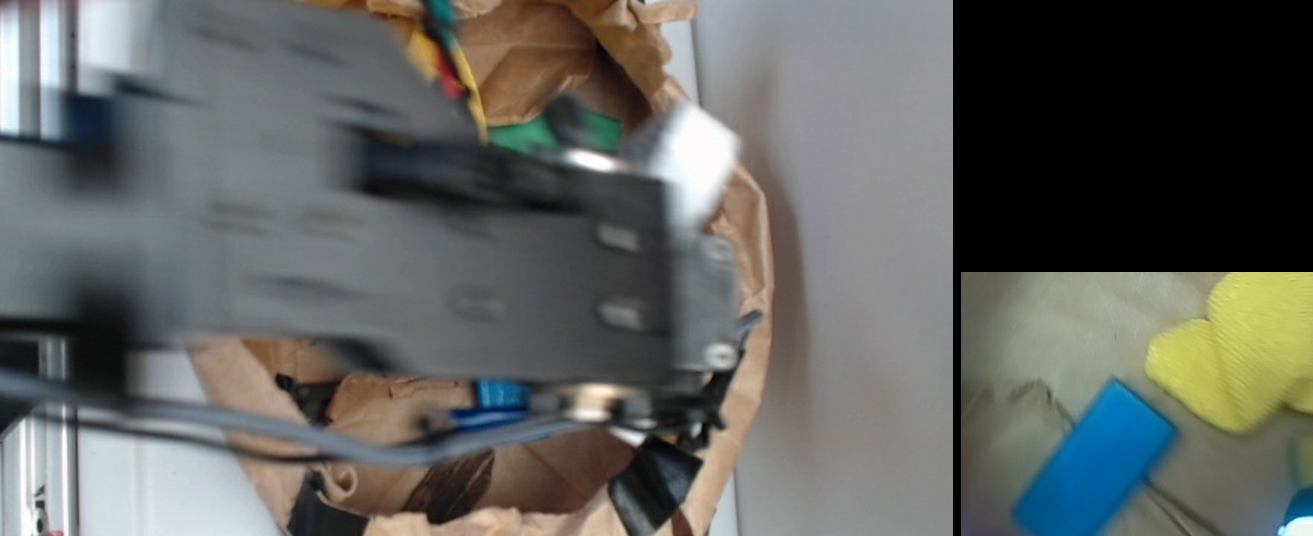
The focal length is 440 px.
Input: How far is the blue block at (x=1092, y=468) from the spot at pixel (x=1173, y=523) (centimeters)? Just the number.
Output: 4
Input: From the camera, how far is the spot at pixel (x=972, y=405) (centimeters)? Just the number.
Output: 17
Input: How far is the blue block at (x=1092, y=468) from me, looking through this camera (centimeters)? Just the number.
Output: 16
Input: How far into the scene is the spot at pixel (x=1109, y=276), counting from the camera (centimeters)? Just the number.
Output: 18
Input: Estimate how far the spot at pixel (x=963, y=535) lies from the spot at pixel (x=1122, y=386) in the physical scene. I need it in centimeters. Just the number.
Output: 9
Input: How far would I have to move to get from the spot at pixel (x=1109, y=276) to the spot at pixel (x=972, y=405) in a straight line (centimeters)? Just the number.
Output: 8
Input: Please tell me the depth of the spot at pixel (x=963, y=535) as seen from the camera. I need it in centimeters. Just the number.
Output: 17
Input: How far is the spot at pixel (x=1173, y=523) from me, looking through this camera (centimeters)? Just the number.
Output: 17
